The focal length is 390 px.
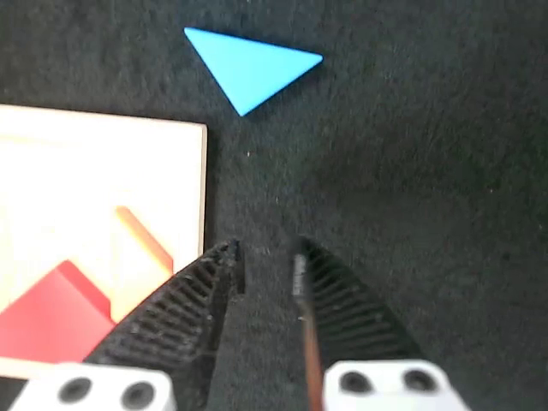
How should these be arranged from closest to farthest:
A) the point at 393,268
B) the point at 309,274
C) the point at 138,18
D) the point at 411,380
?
the point at 411,380 → the point at 309,274 → the point at 138,18 → the point at 393,268

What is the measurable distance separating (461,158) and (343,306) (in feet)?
0.271

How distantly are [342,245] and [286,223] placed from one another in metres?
0.025

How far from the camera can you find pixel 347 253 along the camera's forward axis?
0.160 metres

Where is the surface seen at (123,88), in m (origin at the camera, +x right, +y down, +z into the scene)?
(-0.054, -0.042, 0.146)

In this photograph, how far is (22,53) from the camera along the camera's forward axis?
145 millimetres

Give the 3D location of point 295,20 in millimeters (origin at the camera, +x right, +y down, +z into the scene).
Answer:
(9, -63, 137)

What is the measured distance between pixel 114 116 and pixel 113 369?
9.7 centimetres

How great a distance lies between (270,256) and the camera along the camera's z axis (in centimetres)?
16.2

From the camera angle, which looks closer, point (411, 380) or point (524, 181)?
point (411, 380)

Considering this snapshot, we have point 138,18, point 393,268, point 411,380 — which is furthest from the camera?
point 393,268

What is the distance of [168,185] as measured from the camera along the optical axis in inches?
5.98

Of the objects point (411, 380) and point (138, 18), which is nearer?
point (411, 380)

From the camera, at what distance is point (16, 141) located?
15.3 cm

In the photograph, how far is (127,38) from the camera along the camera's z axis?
0.141m

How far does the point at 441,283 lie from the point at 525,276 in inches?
1.31

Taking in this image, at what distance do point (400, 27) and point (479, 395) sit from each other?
6.31 inches

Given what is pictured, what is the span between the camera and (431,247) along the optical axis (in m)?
0.157

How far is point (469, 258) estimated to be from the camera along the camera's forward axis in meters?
0.158

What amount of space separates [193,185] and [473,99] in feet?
0.355

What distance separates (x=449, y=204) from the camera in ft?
0.499

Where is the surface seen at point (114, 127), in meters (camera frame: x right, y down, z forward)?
(-0.058, -0.027, 0.145)

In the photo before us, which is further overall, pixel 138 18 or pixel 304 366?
pixel 304 366
